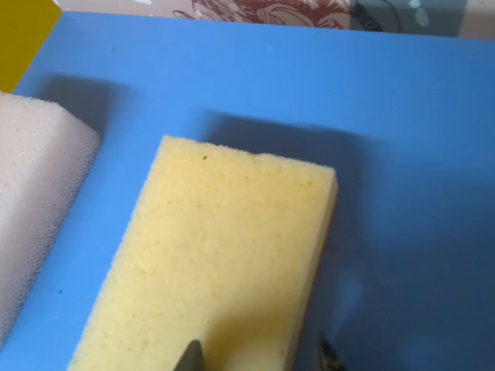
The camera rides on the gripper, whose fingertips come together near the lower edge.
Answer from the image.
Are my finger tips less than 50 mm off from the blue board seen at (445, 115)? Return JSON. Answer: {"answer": false}
